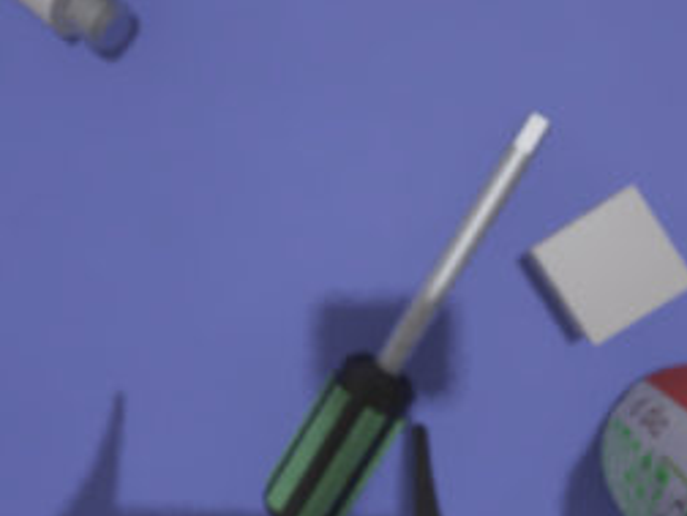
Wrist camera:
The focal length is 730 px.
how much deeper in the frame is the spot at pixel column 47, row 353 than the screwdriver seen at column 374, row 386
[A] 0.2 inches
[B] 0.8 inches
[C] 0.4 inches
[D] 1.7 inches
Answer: [D]
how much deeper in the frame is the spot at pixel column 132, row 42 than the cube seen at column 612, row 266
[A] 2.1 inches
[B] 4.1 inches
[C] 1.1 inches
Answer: [A]
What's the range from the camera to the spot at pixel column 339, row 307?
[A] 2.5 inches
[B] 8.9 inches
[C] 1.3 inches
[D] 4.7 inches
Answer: [B]
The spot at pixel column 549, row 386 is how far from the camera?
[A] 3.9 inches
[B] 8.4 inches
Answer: [B]
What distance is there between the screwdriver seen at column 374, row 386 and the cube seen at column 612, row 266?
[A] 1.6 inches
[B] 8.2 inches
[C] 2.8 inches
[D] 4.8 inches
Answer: [C]
